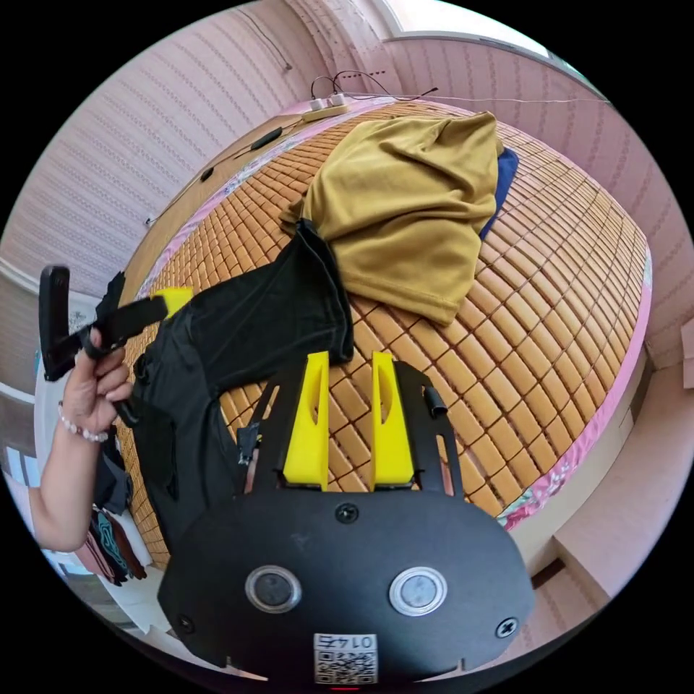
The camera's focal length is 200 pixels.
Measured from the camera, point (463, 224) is 0.147 metres away.
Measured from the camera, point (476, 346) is 0.162 metres away.
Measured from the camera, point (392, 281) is 0.180 metres away.
